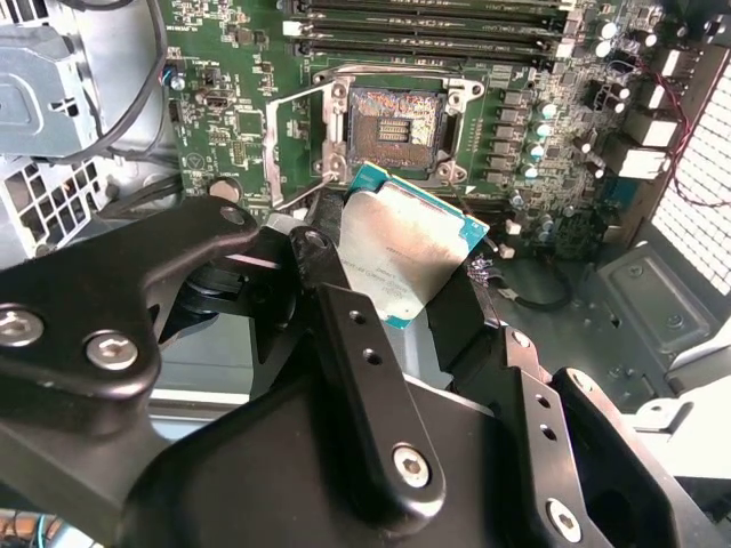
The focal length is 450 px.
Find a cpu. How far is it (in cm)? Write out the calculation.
Location: (406, 242)
Edges: (340, 222), (448, 279)
Span in pixels = √((448 - 340)² + (279 - 222)²) = 122 px
True span ≈ 3.7 cm
Distance = focal length × true span / span in pixels = 450 × 3.7 / 122 = 13.6 cm
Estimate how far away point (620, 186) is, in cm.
30.0
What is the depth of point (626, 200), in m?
0.300
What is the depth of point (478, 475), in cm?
7.4
